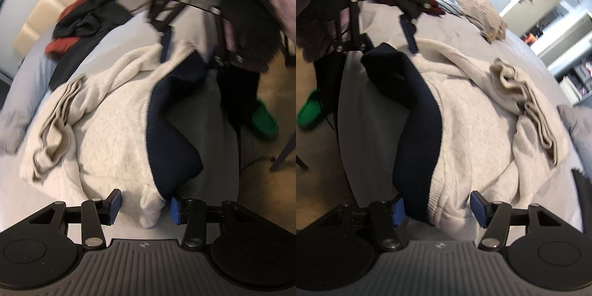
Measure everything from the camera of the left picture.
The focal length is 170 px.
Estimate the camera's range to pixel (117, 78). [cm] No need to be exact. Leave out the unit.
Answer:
27
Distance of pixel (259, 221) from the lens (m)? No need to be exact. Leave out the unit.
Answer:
0.07
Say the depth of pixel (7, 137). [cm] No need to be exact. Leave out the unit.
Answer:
62
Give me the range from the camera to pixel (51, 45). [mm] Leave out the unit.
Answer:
644
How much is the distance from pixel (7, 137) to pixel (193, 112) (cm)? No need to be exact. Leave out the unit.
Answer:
86
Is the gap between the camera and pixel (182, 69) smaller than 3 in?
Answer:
No
